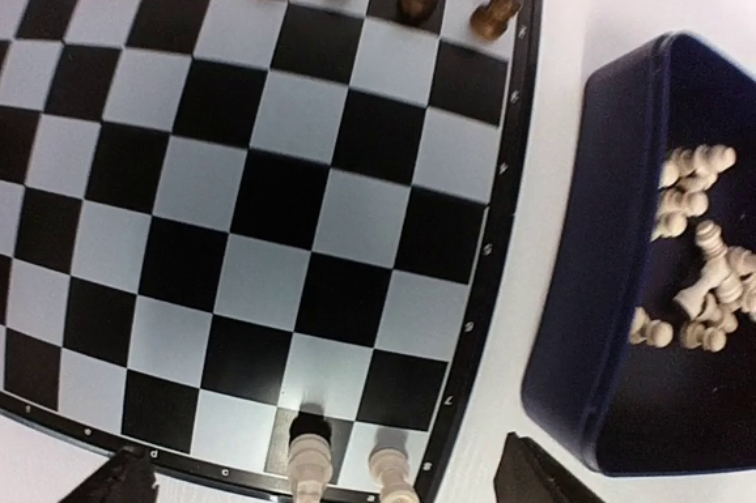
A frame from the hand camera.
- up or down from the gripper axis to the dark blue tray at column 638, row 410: Down
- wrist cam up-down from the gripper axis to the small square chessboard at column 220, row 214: Up: 25 millimetres
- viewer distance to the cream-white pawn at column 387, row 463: 164 millimetres
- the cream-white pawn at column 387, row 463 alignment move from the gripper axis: Right: 25 millimetres, down: 63 millimetres
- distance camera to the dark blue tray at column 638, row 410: 192 millimetres
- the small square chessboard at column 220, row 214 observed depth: 165 millimetres
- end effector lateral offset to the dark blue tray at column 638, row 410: Right: 170 millimetres
